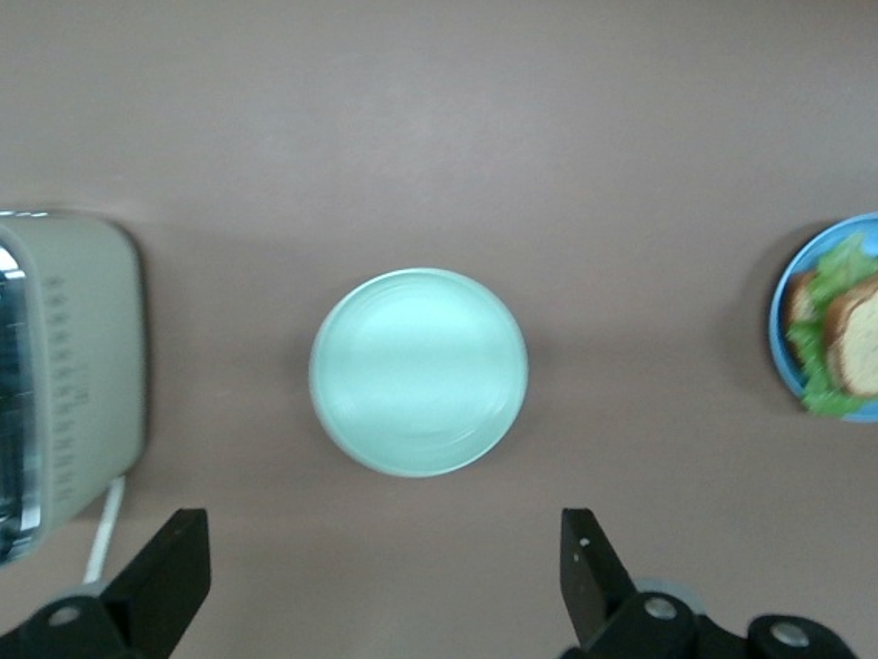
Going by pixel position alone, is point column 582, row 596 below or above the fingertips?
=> below
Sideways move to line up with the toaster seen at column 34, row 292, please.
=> left 25.4 centimetres
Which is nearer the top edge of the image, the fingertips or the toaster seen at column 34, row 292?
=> the toaster seen at column 34, row 292
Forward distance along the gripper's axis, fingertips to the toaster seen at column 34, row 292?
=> around 24.2 centimetres
